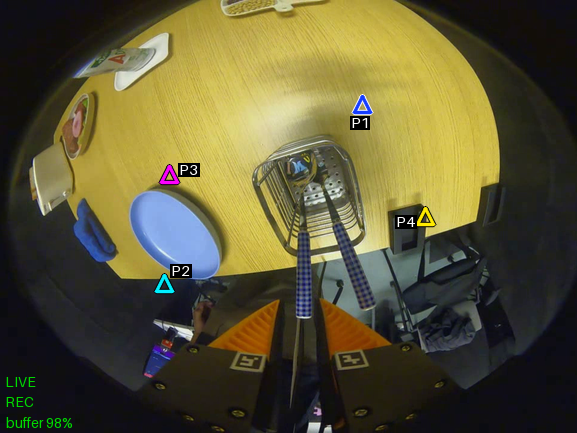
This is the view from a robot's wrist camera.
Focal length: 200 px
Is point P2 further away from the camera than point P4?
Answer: yes
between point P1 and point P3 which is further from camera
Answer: point P3
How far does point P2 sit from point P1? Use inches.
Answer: 55.8 in
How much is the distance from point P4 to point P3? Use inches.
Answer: 15.6 in
